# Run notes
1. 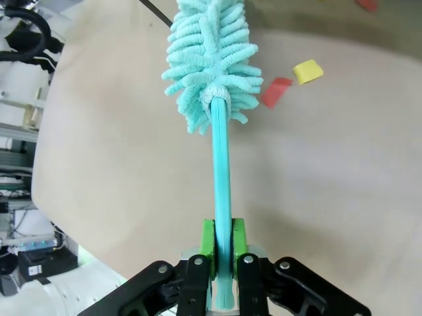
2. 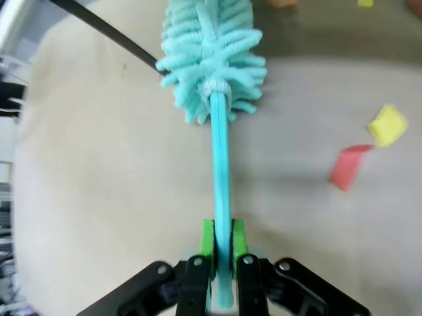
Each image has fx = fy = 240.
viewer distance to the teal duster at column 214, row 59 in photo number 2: 5.4 in
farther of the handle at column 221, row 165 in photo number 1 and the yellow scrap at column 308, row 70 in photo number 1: The yellow scrap
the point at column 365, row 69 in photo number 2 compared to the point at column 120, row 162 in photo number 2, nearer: The point at column 365, row 69 in photo number 2
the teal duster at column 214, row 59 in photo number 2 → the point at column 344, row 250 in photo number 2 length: 6.3 in
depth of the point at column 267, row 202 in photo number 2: 7.1 in
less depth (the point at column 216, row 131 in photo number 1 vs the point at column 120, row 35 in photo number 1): The point at column 216, row 131 in photo number 1
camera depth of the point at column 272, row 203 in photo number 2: 7.1 in
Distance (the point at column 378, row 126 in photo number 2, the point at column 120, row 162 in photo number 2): 9.9 in
